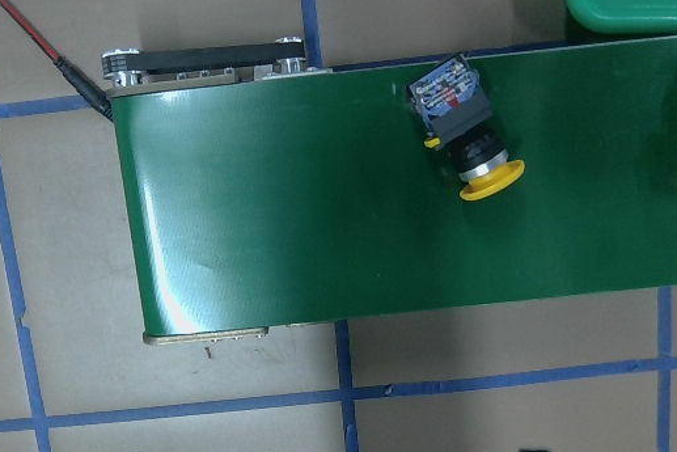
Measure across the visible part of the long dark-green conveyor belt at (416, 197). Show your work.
Physical size ≈ 14.6 cm
Opposite edges: (402, 67), (428, 308)
Size in pixels = √((428 - 402)² + (308 - 67)²) = 242 px
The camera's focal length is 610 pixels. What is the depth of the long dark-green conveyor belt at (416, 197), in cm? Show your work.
Distance = focal length · physical size / size in pixels = 610 · 14.6 / 242 = 36.8 cm
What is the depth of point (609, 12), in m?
0.39
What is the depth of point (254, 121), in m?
0.36
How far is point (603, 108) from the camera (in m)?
0.36
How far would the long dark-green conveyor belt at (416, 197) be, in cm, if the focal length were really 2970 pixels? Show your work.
Distance = focal length · physical size / size in pixels = 2970 · 14.6 / 242 = 179.2 cm
